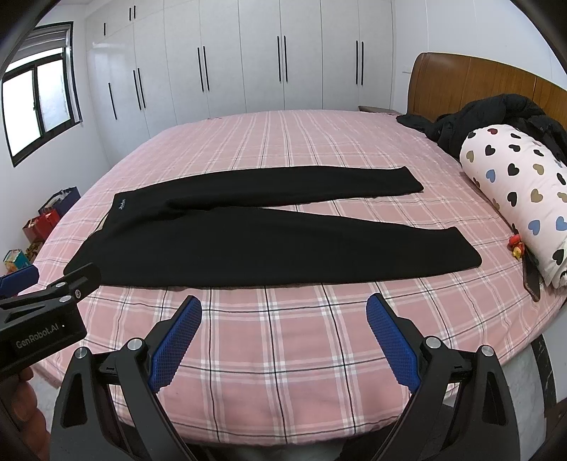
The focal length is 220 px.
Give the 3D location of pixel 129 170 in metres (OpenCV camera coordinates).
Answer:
(-0.607, -0.264, 0.686)

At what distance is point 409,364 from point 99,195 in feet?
2.839

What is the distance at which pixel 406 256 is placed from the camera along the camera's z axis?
11.84 inches

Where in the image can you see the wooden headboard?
(461, 82)

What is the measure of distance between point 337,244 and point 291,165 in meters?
0.298

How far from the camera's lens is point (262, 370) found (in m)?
0.199

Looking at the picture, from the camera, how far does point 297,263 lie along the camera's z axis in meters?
0.307

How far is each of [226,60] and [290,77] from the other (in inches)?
23.46

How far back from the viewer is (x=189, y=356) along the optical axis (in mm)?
208

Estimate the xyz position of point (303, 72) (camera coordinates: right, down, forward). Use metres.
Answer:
(0.187, -1.427, 1.515)

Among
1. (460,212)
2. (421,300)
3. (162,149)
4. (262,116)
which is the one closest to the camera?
(421,300)

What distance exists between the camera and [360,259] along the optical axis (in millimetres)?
305

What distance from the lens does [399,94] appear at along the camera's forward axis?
5.034ft

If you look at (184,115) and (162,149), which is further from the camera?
(184,115)

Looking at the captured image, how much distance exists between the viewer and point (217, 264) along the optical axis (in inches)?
12.05

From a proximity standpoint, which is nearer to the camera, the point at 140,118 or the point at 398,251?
the point at 398,251

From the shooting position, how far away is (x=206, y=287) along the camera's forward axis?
283mm

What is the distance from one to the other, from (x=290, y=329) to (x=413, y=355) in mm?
185
